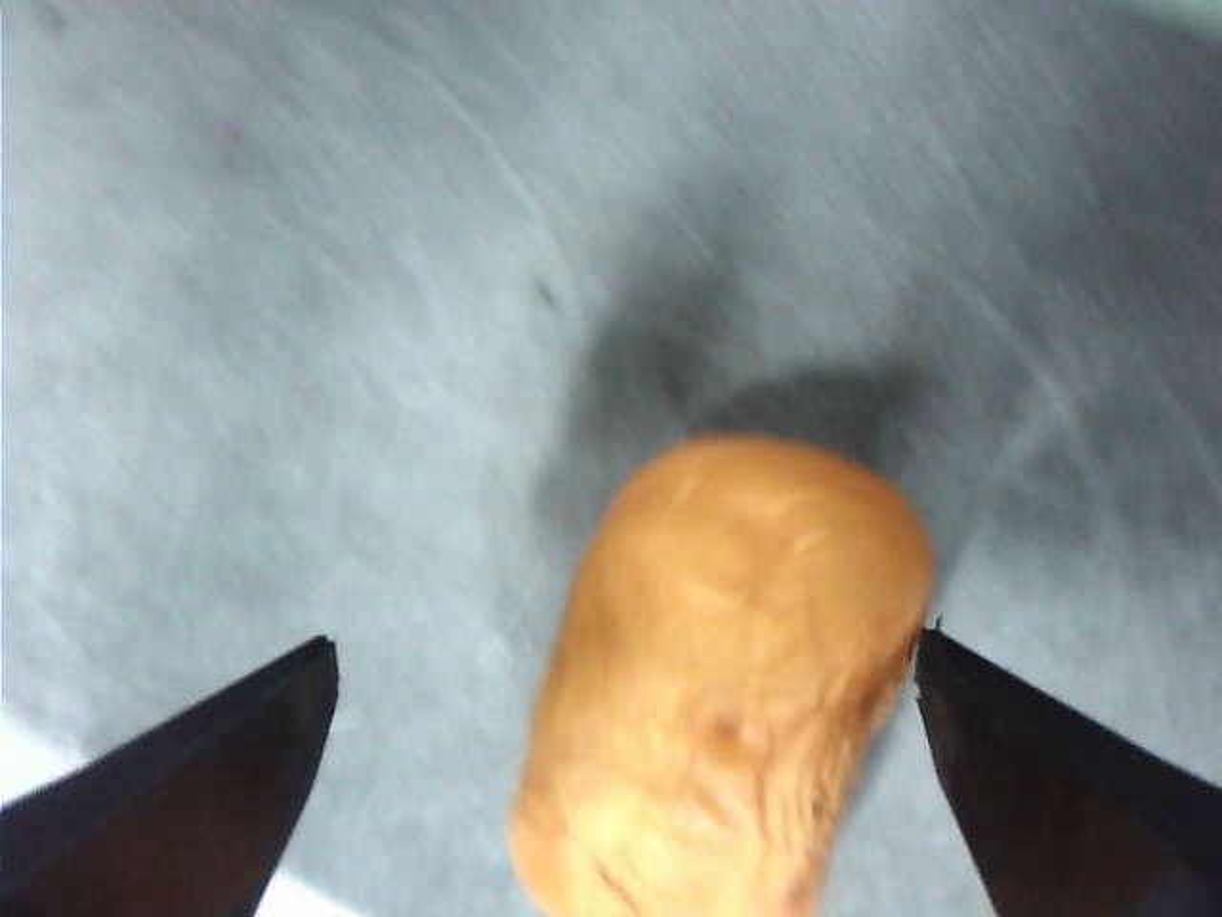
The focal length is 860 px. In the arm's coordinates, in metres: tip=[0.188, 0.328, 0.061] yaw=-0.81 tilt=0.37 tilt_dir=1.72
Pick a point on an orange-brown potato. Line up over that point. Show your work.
Orange-brown potato: at (724, 673)
Spot straight below the gripper: (633, 662)
Gap right in the picture: about 0.015 m
Gap up in the picture: about 0.004 m
Picture right, in the arm's axes = (cos(yaw), sin(yaw)) = (cos(-0.81), sin(-0.81)) = (0.689, -0.724)
Picture up, in the arm's axes = (-sin(yaw), cos(yaw)) = (0.724, 0.689)
Move = gap right * picture right + gap up * picture up = 0.015 * (0.689, -0.724) + 0.004 * (0.724, 0.689) = (0.013, -0.008) m
New position = tip + move = (0.188, 0.328) + (0.013, -0.008) = (0.201, 0.320) m
Distance to move = sqrt(0.013^2 + (-0.008)^2) = 0.015 m
Lined up before the move (within 0.02 m)? 0.015 < 0.02, so yes
